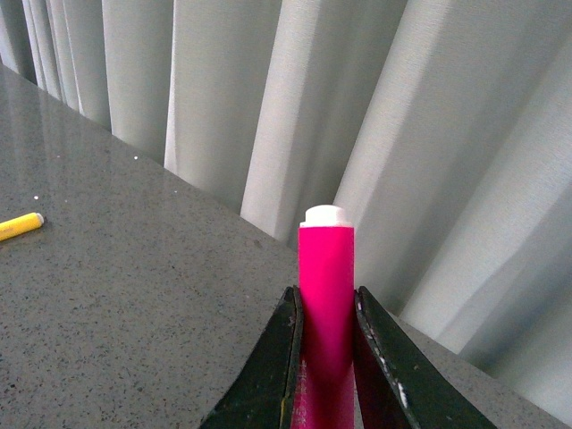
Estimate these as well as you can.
From where this photo was taken, how far away is the pink pen near (327, 287), in mm? Roughly is fine. Number only.
88
Guess how far the surface at (453, 37) is from the lens. Measure in mm. Roughly is fine. Number only.
261
What depth would a depth sensor at the camera report for the surface at (192, 175), in mm? Roughly is fine. Number only.
518
